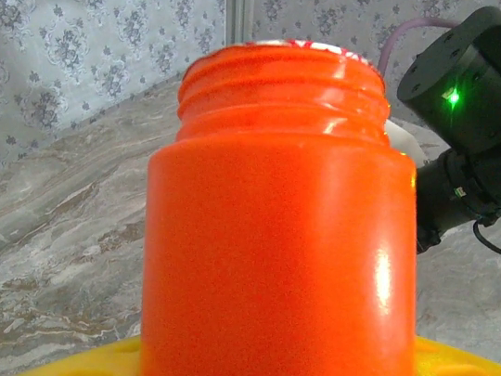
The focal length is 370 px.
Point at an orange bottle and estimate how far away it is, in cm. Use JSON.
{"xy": [281, 244], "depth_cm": 5.2}
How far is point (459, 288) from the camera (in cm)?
38.2
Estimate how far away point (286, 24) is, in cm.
70.8
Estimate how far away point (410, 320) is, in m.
0.06
